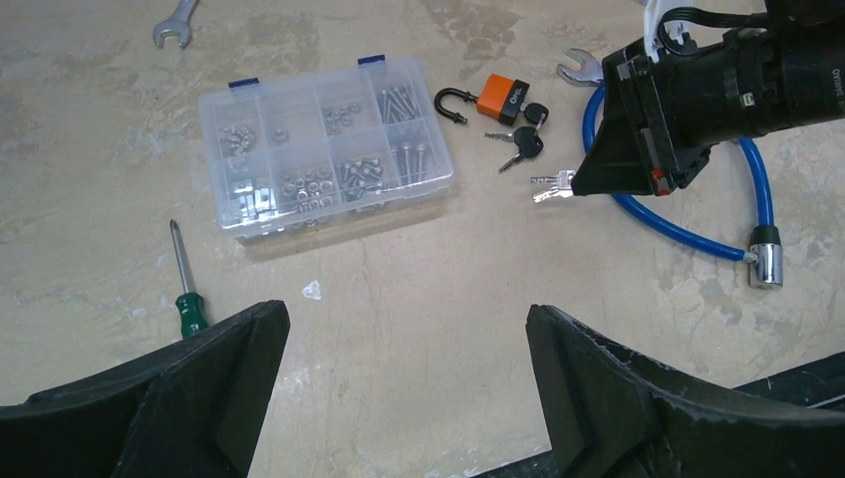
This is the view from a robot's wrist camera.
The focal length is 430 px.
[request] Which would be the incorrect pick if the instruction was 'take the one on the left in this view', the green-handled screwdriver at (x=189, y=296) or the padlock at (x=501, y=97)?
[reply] The padlock.
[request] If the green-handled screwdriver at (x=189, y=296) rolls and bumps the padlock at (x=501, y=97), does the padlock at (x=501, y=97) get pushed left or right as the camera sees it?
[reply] Right.
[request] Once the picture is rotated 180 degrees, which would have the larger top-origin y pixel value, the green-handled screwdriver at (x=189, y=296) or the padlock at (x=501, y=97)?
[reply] The padlock.
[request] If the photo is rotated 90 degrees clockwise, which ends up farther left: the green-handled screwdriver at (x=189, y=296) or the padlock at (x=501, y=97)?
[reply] The green-handled screwdriver.
